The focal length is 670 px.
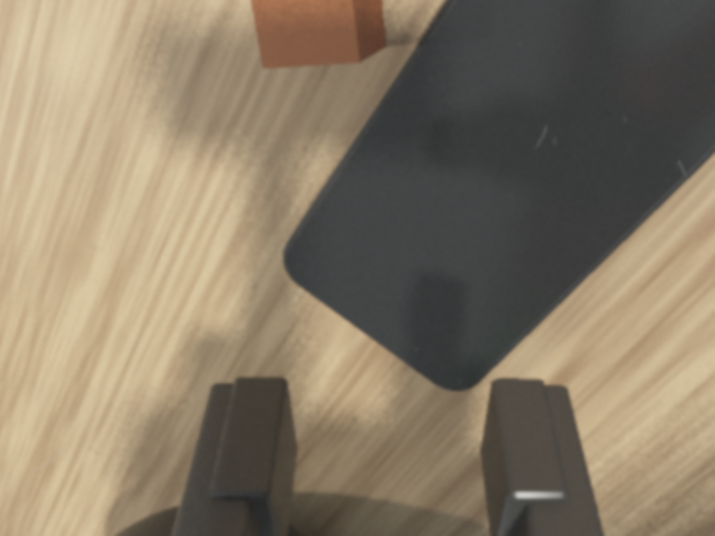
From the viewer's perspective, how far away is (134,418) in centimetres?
25.4

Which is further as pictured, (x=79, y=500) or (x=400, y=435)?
(x=79, y=500)

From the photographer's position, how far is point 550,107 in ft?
0.502

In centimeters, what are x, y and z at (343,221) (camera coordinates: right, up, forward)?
(-0.4, 1.3, 18.2)

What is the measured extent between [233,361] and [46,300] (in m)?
0.072

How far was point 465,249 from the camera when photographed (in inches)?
6.89

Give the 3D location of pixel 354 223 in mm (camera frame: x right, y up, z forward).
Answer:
(-1, 12, 181)

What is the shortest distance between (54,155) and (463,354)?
5.46 inches

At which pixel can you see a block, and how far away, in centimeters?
[317, 6], 14.4 centimeters

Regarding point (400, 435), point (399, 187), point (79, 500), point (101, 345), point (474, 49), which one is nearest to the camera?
point (474, 49)

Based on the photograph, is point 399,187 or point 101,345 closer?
point 399,187

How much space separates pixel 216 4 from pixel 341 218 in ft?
0.208

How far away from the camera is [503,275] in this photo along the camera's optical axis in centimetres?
17.5

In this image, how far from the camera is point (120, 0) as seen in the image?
182 mm

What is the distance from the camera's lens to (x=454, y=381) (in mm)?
194

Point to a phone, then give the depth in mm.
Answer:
(548,134), 156 mm

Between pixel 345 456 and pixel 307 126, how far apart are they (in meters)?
0.116

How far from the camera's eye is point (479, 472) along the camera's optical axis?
0.217 metres

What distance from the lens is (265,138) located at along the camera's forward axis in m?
0.187
